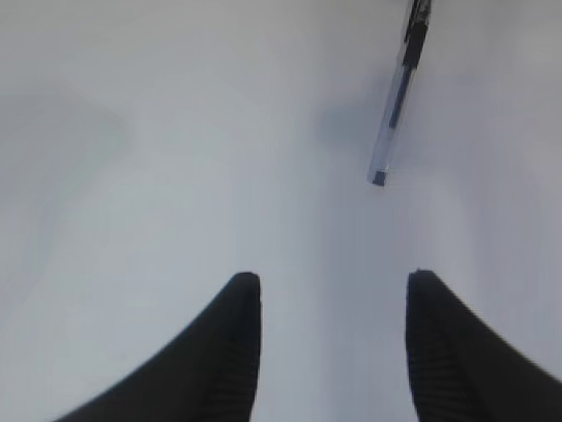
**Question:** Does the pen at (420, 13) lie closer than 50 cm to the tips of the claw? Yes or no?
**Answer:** Yes

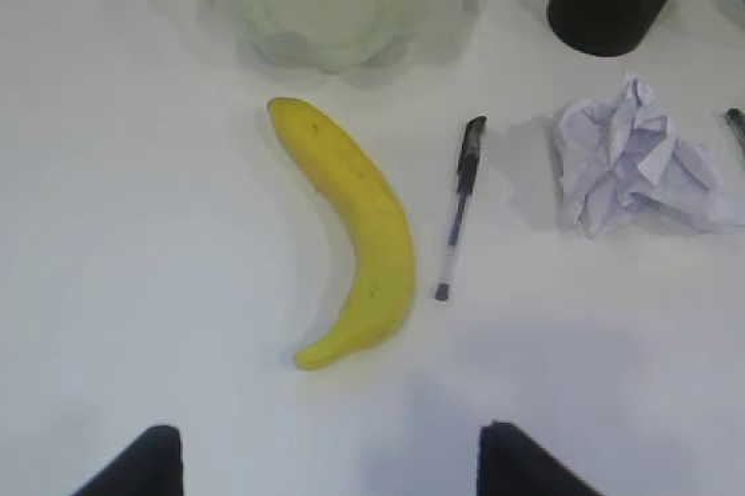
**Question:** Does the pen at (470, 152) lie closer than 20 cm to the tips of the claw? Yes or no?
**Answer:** No

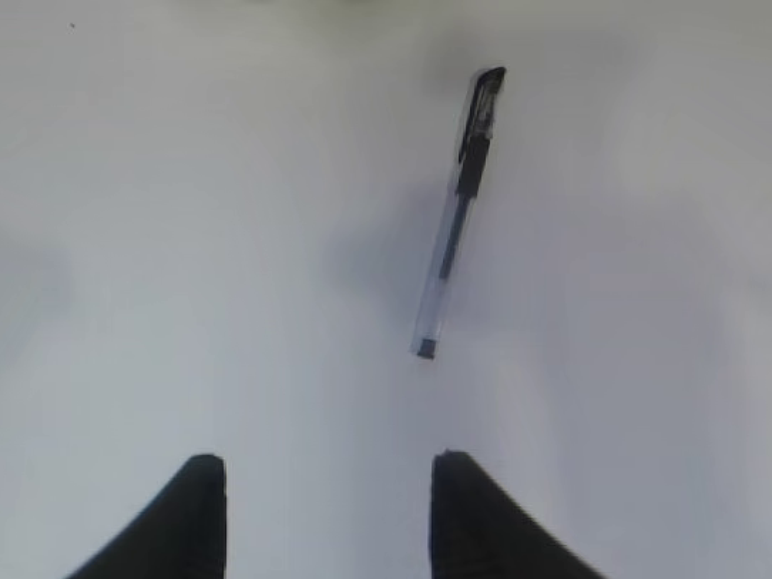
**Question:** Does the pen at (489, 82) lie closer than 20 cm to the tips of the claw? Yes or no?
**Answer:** No

